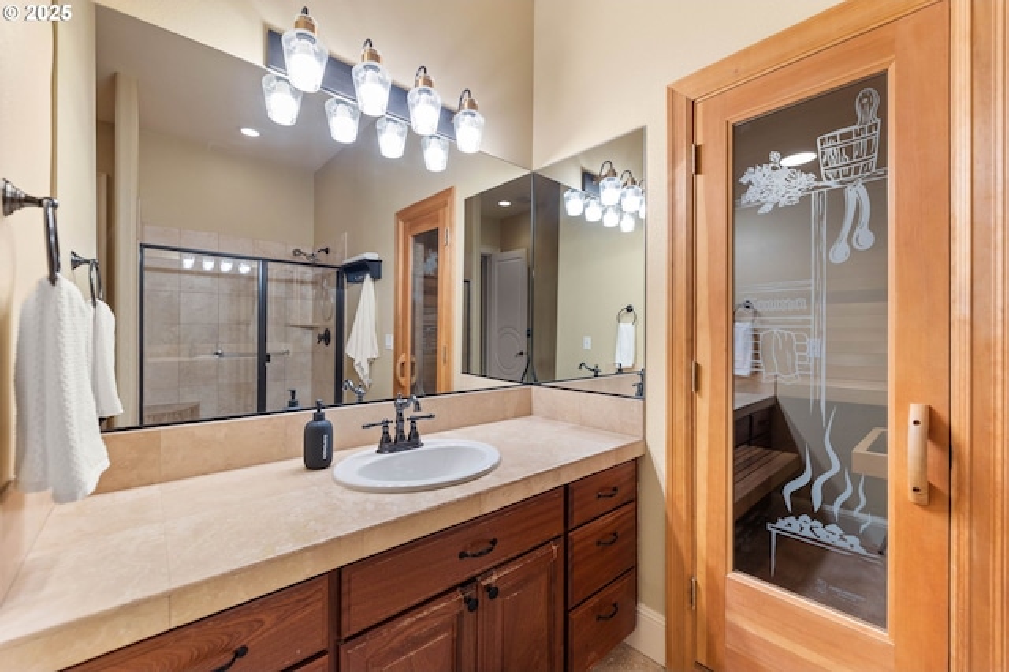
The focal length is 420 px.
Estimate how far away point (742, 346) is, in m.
1.462
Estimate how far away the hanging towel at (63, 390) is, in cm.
67.2
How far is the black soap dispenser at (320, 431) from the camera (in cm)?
129.0
